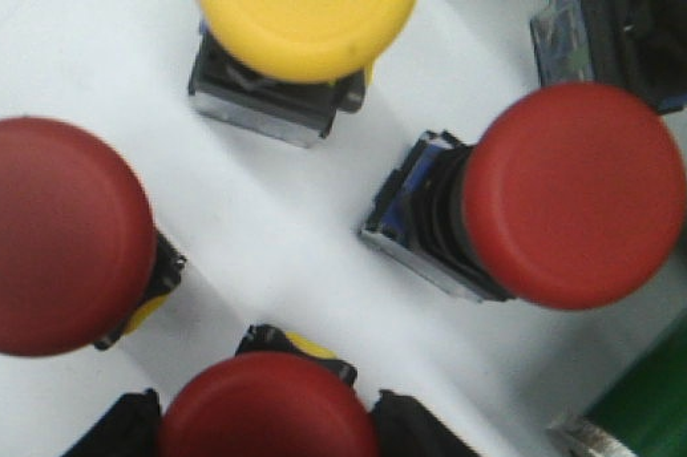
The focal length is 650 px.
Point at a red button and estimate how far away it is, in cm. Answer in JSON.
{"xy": [32, 231], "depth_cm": 10.3}
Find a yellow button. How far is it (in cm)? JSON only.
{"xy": [293, 40], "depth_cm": 10.4}
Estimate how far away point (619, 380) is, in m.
0.129
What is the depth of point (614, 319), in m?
0.189
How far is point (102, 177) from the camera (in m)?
0.104
